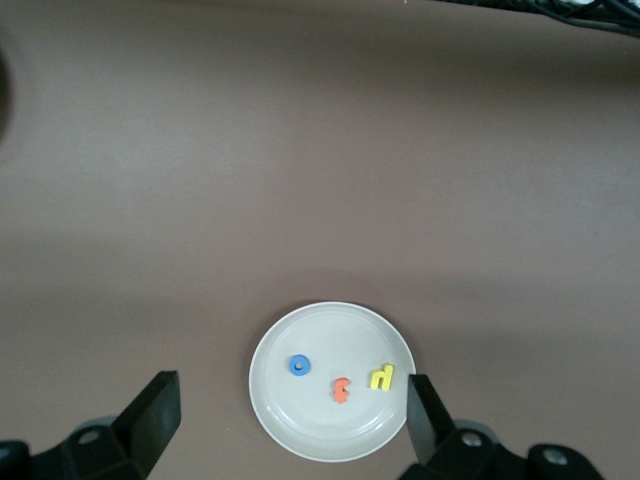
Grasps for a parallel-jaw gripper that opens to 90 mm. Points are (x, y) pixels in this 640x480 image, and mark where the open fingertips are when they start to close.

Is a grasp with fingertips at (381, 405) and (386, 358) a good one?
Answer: No

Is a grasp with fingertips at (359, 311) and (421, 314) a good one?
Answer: No

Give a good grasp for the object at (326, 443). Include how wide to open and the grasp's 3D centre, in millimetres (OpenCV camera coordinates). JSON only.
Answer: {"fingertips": [[360, 375], [409, 374]], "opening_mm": 61, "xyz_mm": [77, 164, 476]}

